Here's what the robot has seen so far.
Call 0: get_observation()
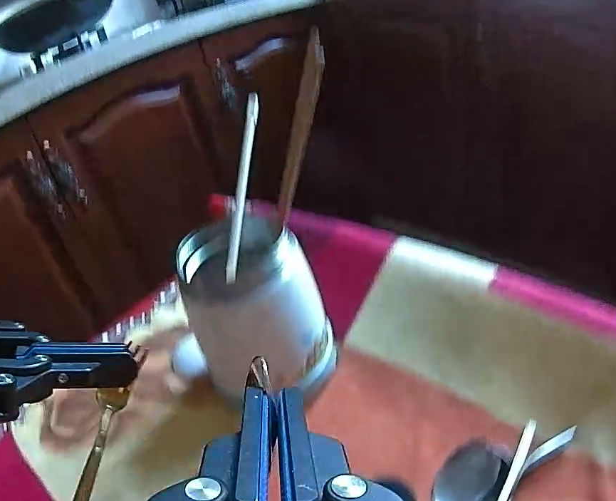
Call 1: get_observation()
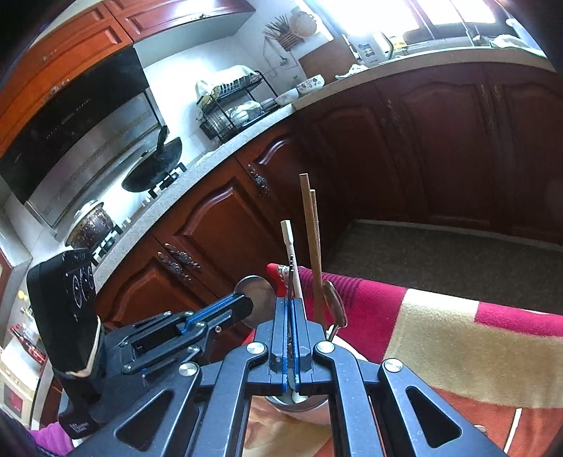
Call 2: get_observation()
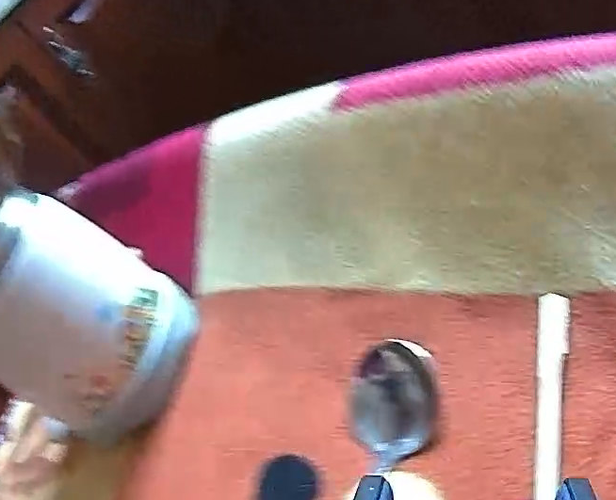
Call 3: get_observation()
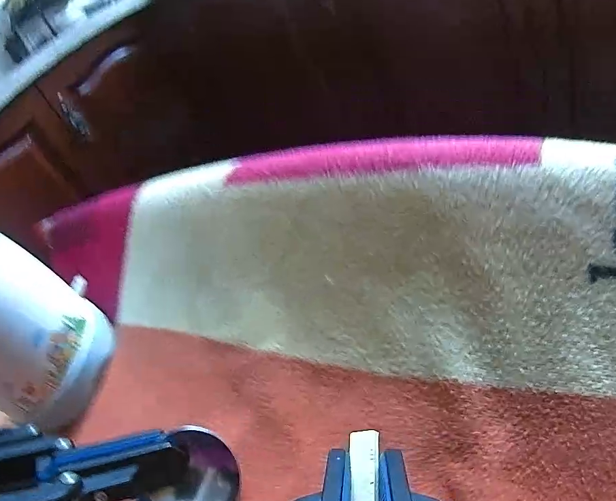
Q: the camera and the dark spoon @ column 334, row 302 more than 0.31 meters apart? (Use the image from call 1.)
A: No.
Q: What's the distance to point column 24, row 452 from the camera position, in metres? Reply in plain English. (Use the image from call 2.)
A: Seen from the camera, point column 24, row 452 lies at a depth of 0.390 meters.
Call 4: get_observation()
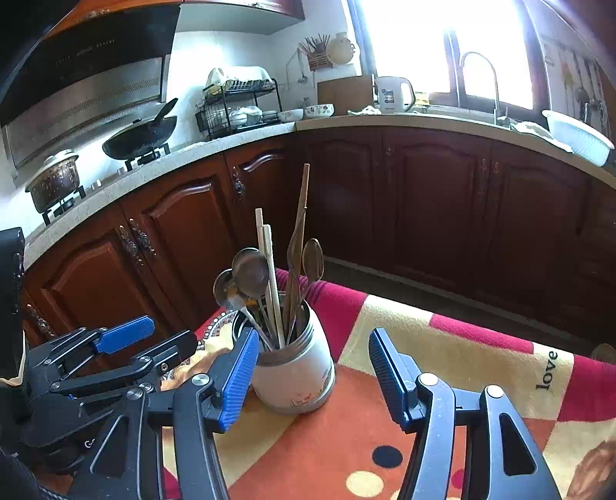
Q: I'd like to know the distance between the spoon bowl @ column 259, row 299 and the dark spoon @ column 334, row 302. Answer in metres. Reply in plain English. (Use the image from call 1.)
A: In the real scene, the spoon bowl @ column 259, row 299 and the dark spoon @ column 334, row 302 are separated by 0.068 meters, point to point.
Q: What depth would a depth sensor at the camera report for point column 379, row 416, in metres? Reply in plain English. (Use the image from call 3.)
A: Point column 379, row 416 has a depth from the camera of 0.147 meters.
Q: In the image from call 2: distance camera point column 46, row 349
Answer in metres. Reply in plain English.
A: From the lens, point column 46, row 349 is about 0.264 meters away.
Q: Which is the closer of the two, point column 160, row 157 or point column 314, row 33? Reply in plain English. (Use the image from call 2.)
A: For point column 160, row 157 versus point column 314, row 33, closer to the camera is point column 160, row 157.
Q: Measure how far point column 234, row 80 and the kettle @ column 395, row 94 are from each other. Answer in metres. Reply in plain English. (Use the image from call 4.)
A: The distance of point column 234, row 80 from the kettle @ column 395, row 94 is about 0.836 meters.
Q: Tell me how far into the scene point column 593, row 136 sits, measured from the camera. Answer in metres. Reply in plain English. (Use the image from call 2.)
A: Point column 593, row 136 has a depth from the camera of 0.186 meters.
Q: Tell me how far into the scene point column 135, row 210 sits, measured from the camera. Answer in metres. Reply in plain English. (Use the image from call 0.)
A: Point column 135, row 210 has a depth from the camera of 0.857 meters.
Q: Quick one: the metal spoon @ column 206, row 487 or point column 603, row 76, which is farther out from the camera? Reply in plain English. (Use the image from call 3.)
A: Between point column 603, row 76 and the metal spoon @ column 206, row 487, the one lying at greater depth is point column 603, row 76.
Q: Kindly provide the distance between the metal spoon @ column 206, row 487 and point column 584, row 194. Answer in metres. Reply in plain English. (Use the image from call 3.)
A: The straight-line distance between the metal spoon @ column 206, row 487 and point column 584, row 194 is 0.188 meters.
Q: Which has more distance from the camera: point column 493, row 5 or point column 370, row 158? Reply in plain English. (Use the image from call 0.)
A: From the camera's viewpoint, the farther of point column 370, row 158 and point column 493, row 5 is point column 370, row 158.
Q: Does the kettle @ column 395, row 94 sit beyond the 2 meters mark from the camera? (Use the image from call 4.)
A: No.
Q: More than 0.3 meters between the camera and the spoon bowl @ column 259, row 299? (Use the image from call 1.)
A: No.
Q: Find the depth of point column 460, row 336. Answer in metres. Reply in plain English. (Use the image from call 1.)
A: Seen from the camera, point column 460, row 336 lies at a depth of 0.159 meters.
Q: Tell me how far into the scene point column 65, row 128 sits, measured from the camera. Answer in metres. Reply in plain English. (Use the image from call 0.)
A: Along the camera's viewing axis, point column 65, row 128 is 0.704 meters out.
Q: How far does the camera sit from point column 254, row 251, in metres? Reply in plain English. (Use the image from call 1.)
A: Relative to the camera, point column 254, row 251 sits at a depth of 0.837 meters.
